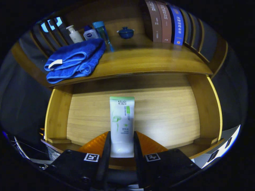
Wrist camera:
How wide does the hand have to open to take the tube at [121, 122]? -> approx. 3.5 cm
How far is the tube at [121, 122] from where the picture was taken? -> approx. 12.3 cm
